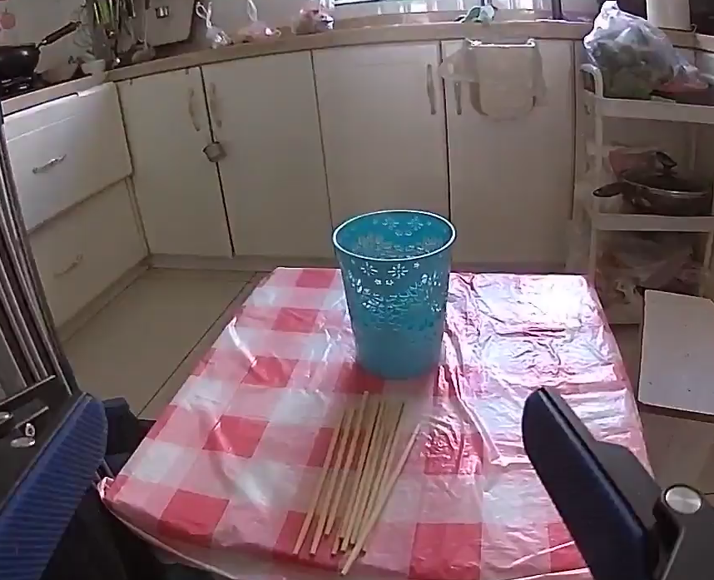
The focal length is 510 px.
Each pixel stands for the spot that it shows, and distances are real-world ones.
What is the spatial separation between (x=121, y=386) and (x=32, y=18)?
64.38 inches

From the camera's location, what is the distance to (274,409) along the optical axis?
546 mm

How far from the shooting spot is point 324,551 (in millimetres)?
379

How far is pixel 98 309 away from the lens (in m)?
1.621

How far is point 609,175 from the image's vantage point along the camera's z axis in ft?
3.839

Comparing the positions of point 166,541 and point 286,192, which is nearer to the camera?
point 166,541

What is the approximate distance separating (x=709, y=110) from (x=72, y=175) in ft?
5.802

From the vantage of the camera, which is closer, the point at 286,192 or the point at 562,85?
the point at 562,85

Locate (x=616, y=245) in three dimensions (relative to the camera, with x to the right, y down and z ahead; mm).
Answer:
(700, -107, 1251)

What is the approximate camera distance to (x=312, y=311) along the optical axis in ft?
2.367

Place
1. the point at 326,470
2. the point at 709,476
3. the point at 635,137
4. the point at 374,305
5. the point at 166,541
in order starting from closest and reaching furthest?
the point at 166,541, the point at 326,470, the point at 374,305, the point at 709,476, the point at 635,137

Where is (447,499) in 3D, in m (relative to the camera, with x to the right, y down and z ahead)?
(0.081, 0.183, 0.417)

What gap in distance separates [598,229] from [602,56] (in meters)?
0.422

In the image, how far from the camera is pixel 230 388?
58.3cm

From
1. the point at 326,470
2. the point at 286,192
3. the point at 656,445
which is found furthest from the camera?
the point at 286,192

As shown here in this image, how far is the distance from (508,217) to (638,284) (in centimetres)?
44.0

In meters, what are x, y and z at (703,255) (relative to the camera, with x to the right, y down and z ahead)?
(0.942, -0.075, 1.154)

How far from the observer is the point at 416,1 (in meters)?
1.715

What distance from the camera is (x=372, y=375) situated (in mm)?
589

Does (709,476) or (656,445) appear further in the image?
(709,476)

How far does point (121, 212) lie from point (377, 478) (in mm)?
1546

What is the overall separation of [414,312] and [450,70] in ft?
3.244

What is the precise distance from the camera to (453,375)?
0.576 metres
